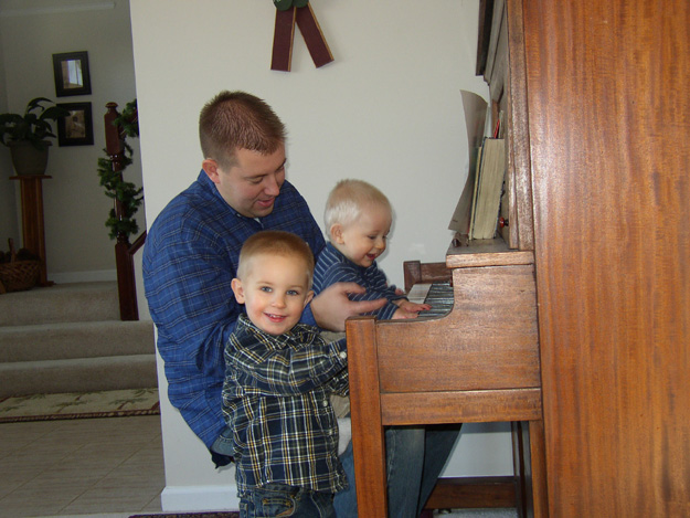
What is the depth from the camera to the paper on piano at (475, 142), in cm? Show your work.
Edge pixels: (474, 93), (461, 234)
True size across the view ≈ 33.6 cm
Size in the image = √((474 - 461)² + (234 - 93)²) = 142 px
Focal length ≈ 650 px
Depth = focal length × true size / size in the image = 650 × 33.6 / 142 = 153.8 cm
